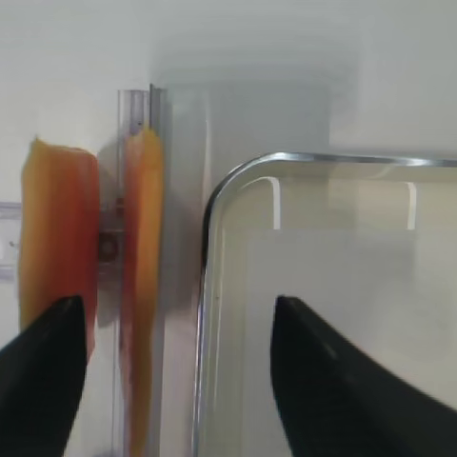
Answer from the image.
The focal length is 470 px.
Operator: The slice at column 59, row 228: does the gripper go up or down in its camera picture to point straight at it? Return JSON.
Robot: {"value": "up"}
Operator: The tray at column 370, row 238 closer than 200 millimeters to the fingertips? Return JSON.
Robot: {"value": true}
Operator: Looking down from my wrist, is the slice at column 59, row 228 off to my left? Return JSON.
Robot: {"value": true}
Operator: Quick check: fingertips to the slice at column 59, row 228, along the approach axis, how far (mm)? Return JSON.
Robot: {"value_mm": 8}
